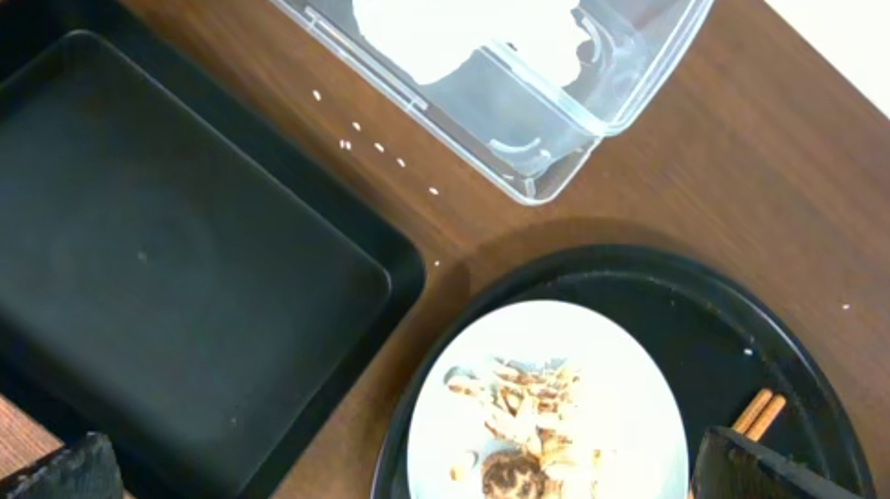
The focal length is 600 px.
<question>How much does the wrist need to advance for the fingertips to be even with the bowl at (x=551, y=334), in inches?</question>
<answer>The remaining forward travel before the fingers are even with the bowl at (x=551, y=334) is 10 in.</answer>
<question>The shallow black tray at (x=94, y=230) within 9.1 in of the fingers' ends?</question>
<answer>no</answer>
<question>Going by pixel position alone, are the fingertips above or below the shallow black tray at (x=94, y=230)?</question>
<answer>The fingertips appear below the shallow black tray at (x=94, y=230) in the photo.</answer>
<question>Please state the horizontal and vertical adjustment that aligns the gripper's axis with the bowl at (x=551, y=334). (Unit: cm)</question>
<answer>The sideways and vertical offset from the gripper's axis to the bowl at (x=551, y=334) is 9 cm to the right and 14 cm down.</answer>
